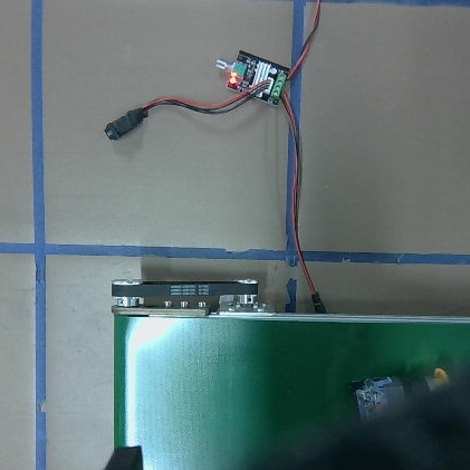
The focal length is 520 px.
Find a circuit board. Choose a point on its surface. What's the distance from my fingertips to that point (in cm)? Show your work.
Where the fingertips would meet: at (296, 455), depth: about 16.0 cm
Circuit board: at (251, 69), depth: about 47.4 cm
Forward = object depth - fingertip depth = 47.4 - 16.0 = 31.4 cm
Right of the fingertips: about -1.7 cm
Down from the fingertips: about -24.1 cm
Distance = sqrt(forward^2 + right^2 + down^2) = sqrt(31.4^2 + (-1.7)^2 + (-24.1)^2) = 39.6 cm
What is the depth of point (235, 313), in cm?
43.2
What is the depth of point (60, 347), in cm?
50.2
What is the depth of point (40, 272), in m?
0.496
